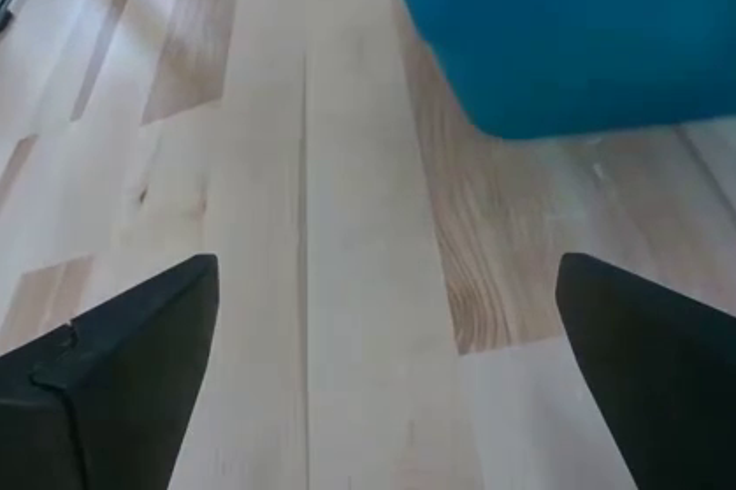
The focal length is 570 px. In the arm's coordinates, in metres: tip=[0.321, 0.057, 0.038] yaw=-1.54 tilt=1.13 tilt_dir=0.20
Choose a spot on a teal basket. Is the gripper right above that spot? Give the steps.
Teal basket: pixel (726, 18)
Spot straight below the gripper: (450, 387)
Gap right in the picture ≈ 0.086 m
Gap up in the picture ≈ 0.061 m
Picture right, in the arm's axes = (cos(yaw), sin(yaw)) = (cos(-1.54), sin(-1.54)) = (0.031, -1.000)
Picture up, in the arm's axes = (-sin(yaw), cos(yaw)) = (1.000, 0.031)
Move = gap right × picture right + gap up × picture up = 0.086 × (0.031, -1.000) + 0.061 × (1.000, 0.031) = (0.064, -0.084) m
Target = tip + move = (0.321, 0.057) + (0.064, -0.084) = (0.385, -0.027) m
Length of the move = √(0.064² + (-0.084)²) = 0.106 m
Lined up (within 0.02 m)? 0.106 ≥ 0.02, so no
